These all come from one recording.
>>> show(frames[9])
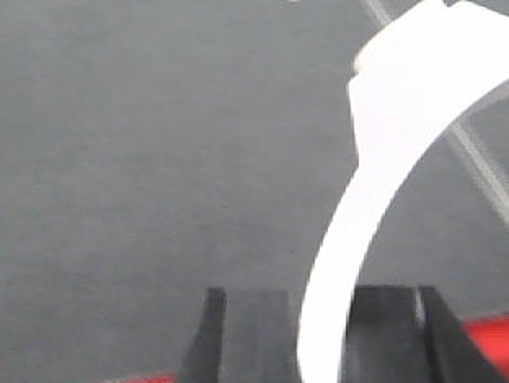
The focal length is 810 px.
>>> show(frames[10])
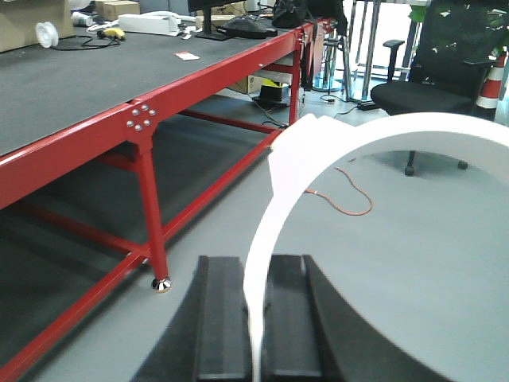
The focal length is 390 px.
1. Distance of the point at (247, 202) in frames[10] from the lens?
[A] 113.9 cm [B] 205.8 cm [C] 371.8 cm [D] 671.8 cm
[B] 205.8 cm
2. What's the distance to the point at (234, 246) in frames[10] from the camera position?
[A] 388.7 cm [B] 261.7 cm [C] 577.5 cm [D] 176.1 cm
[D] 176.1 cm
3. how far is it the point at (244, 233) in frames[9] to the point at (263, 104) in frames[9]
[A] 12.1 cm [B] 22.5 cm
[B] 22.5 cm
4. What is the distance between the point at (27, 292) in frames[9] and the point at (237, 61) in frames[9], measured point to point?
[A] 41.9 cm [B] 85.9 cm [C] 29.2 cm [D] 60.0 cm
[A] 41.9 cm
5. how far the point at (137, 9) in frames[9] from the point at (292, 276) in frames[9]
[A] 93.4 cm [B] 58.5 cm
[B] 58.5 cm
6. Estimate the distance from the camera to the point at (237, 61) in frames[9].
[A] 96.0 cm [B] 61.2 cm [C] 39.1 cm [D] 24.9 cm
[A] 96.0 cm
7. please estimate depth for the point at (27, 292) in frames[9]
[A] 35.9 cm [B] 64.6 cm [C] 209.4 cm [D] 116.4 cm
[B] 64.6 cm
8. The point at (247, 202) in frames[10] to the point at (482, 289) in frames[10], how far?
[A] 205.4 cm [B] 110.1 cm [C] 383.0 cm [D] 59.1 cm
[B] 110.1 cm
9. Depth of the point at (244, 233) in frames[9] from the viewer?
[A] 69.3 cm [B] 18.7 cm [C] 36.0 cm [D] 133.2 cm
[A] 69.3 cm
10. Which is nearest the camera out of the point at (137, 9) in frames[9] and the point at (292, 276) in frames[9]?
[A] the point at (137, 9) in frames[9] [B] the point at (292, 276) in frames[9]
[B] the point at (292, 276) in frames[9]
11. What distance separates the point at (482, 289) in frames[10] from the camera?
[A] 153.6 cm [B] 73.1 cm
[A] 153.6 cm
